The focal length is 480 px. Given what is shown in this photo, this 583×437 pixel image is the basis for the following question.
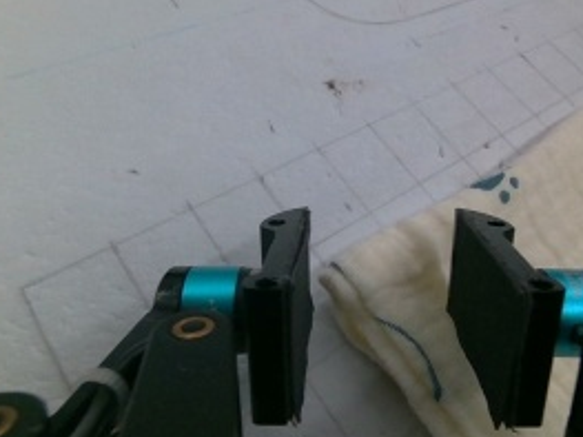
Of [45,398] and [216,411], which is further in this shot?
[45,398]

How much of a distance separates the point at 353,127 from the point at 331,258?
46mm

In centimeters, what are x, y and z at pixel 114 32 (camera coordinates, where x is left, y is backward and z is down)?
(5.1, -14.6, -5.4)

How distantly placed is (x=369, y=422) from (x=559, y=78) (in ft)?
0.486

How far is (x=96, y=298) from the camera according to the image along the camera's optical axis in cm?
10.6

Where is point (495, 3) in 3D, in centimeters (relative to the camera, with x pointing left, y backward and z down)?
(-8.4, -19.1, -8.8)

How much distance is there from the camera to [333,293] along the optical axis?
3.72 inches

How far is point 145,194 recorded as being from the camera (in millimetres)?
121

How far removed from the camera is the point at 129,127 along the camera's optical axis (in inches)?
5.12

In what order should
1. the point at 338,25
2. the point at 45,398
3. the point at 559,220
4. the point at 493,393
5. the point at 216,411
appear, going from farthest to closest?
the point at 338,25, the point at 559,220, the point at 45,398, the point at 493,393, the point at 216,411

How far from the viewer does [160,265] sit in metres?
0.113

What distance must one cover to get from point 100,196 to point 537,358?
0.099m

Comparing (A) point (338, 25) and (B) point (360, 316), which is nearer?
(B) point (360, 316)

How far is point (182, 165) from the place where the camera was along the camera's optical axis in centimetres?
12.7

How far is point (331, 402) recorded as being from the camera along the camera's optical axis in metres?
0.103

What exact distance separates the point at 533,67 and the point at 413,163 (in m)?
0.076

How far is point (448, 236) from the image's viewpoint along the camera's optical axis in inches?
4.00

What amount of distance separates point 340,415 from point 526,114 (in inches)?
4.77

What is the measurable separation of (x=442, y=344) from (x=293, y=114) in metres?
0.080

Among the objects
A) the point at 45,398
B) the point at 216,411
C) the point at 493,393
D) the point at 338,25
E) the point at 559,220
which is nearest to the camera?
the point at 216,411

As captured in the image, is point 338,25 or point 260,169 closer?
point 260,169

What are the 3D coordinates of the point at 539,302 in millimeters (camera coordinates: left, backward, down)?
(-36, -67, 12)

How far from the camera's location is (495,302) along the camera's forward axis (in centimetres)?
7.6
